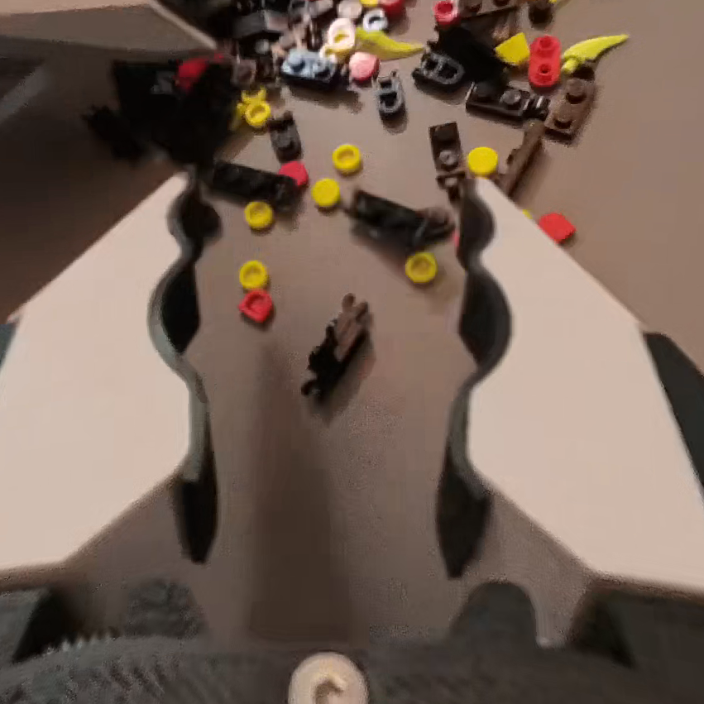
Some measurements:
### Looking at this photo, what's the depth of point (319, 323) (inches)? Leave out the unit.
6.9

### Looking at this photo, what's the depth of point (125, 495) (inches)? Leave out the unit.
2.8

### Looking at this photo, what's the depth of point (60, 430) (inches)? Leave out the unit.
3.0

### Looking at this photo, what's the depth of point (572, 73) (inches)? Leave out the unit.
6.8

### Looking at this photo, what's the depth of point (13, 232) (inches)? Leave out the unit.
7.9

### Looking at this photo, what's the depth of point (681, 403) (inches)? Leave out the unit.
3.3

